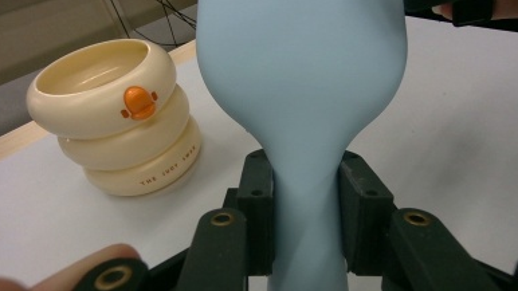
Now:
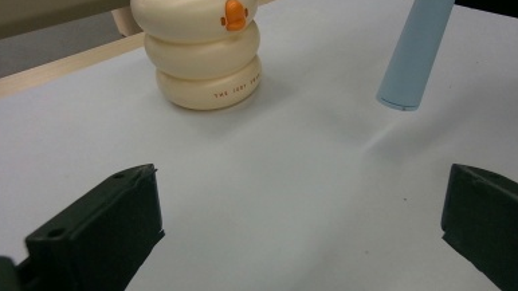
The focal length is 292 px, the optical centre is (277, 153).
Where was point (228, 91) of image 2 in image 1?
[157, 176]
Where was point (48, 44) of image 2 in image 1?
hidden
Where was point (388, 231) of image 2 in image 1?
out of view
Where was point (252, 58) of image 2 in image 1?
[182, 133]
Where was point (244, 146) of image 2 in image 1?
[177, 238]
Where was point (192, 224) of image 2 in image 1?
out of view
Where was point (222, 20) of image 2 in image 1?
[123, 113]
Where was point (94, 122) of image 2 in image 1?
[21, 222]
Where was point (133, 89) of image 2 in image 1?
[69, 172]
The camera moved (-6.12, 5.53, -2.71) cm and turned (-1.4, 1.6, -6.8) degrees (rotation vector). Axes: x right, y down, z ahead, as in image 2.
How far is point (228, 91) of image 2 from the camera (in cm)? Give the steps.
Same point in image 1: (157, 176)
Lens distortion: small
Without the rotation = (157, 176) rotated by (1.4, -1.6, 6.8) degrees = (146, 154)
Parallax in x = 146 - 228 = -82 px
Pixels from centre = 146 - 277 = -131 px
Depth = (focal length * move right - pixels from centre * move ahead) / parallax = (292 * (-6.12) - (-131) * (-2.71)) / (-82) = (-1787.04 - 355.01) / (-82) = -2142.05 / (-82) = 26.1 cm
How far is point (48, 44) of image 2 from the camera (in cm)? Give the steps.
Same point in image 1: hidden, so can't triangulate
Estimated depth ≈ 177.9 cm
